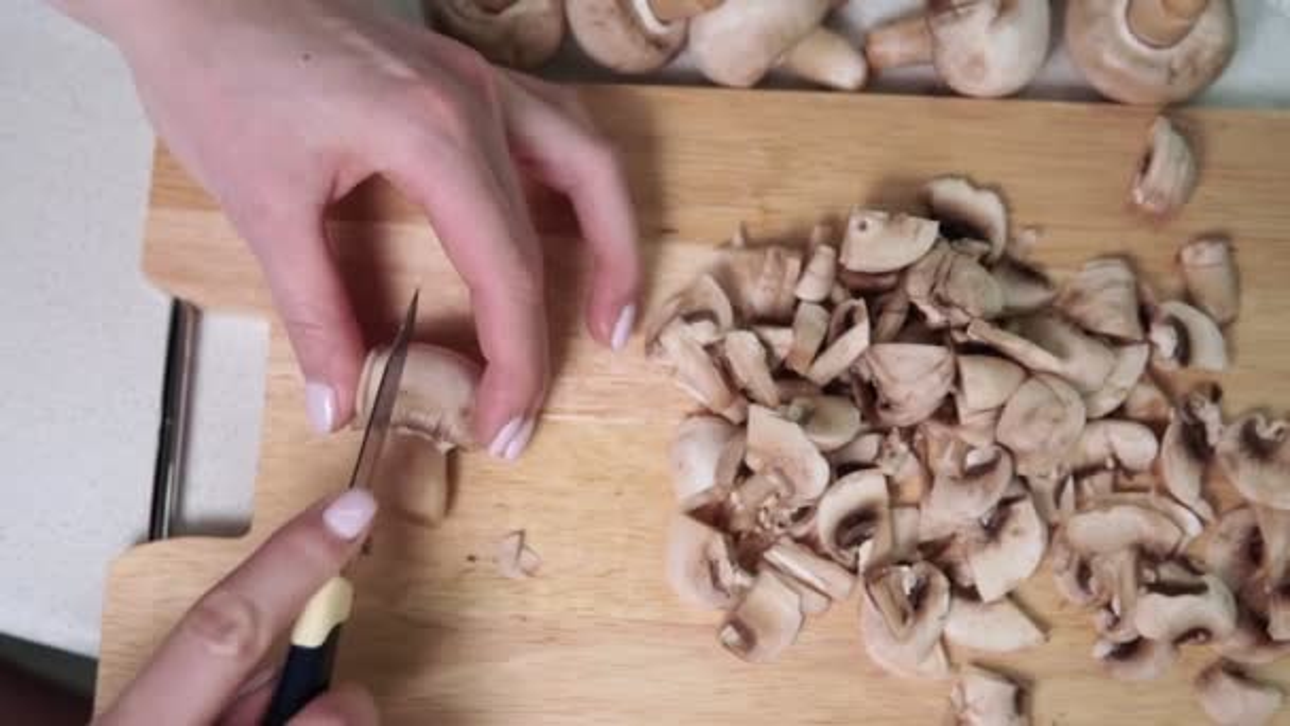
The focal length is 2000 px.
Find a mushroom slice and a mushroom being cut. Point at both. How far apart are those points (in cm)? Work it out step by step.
Mushroom slice: at (907, 618), depth: about 49.3 cm
Mushroom being cut: at (421, 425), depth: about 48.8 cm
Offset across the image: about 12.8 cm
Depth offset = 49.3 - 48.8 = 0.5 cm
Distance = sqrt(offset across the image^2 + depth offset^2) = sqrt(12.8^2 + 0.5^2) = 12.8 cm
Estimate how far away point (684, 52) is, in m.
0.54
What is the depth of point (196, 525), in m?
0.51
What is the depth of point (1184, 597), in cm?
49.3
